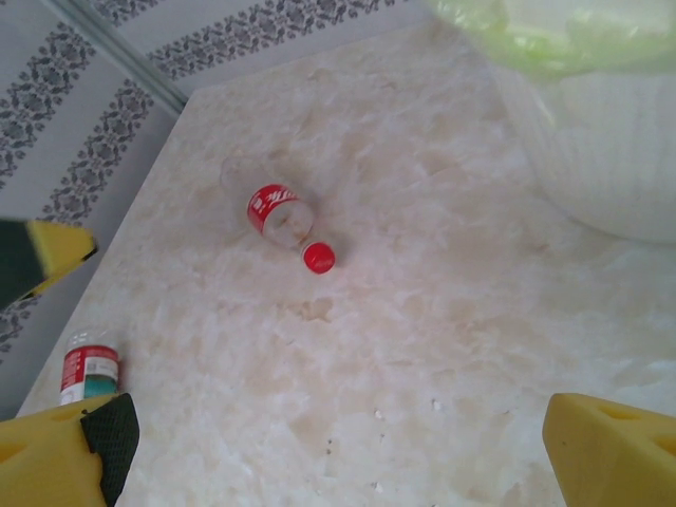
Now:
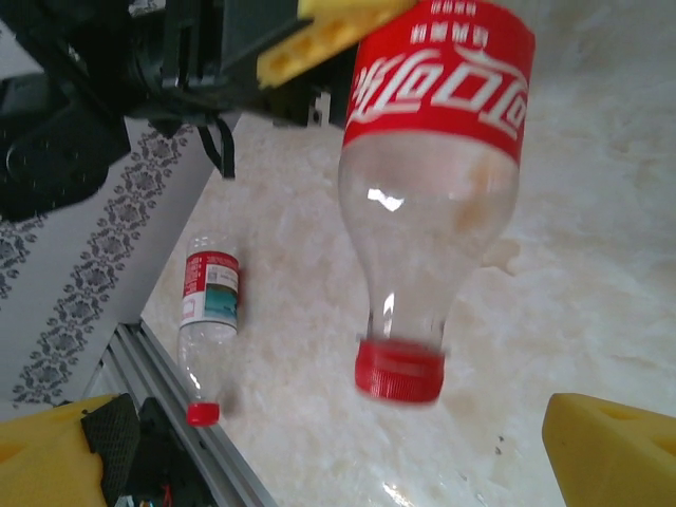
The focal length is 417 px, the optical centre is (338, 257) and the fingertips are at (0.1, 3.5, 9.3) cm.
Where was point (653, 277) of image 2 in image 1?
[406, 307]
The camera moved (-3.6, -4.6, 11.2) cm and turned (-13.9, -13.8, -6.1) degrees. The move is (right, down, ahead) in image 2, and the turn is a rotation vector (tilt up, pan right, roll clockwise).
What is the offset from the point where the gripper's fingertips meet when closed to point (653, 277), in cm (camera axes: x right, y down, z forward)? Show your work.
Same point in image 1: (406, 307)
Lens distortion: small
With the camera's turn undone = (406, 307) rotated by (13.9, 13.8, 6.1) degrees = (515, 218)
Disparity in x = 515 - 653 = -138 px
Pixels from centre = 515 - 338 = 177 px
Depth = (focal length * move right - pixels from centre * move ahead) / disparity = (417 * (-3.6) - 177 * 11.2) / (-138) = (-1501.2 - 1982.4) / (-138) = -3483.6 / (-138) = 25.2 cm
Right of the camera: about 19.3 cm
Down from the camera: about 1.2 cm
From the fingertips = (right, down, depth) - fingertips = (19.3, 1.2, 25.2) - (0.1, 3.5, 9.3) = (19.2, -2.3, 15.9) cm
Between the fingers? no
